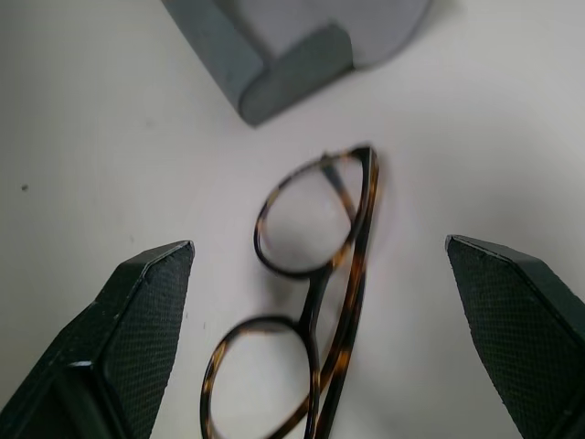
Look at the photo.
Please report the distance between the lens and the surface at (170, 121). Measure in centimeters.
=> 16cm
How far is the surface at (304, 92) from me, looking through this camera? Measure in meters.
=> 0.16m
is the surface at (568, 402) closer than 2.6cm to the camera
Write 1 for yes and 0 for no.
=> 0
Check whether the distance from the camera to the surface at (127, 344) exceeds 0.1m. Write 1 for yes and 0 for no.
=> 0
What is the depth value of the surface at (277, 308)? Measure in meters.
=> 0.13m
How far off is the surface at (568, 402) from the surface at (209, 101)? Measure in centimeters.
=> 16cm
